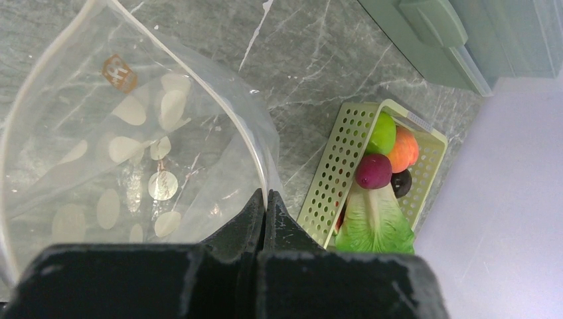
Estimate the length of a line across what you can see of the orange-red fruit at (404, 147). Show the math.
Real size ~ 7.2 cm
Edges: (396, 173), (410, 131)
Size in pixels = sqrt((410 - 396)**2 + (173 - 131)**2) = 44 px
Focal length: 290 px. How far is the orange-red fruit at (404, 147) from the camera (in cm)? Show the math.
Distance = focal length * real size / size in pixels = 290 * 7.2 / 44 = 47.5 cm
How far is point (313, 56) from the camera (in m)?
0.407
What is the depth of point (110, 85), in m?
0.297
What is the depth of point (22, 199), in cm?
28.6
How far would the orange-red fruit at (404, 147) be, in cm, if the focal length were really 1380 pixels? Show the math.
Distance = focal length * real size / size in pixels = 1380 * 7.2 / 44 = 225.8 cm
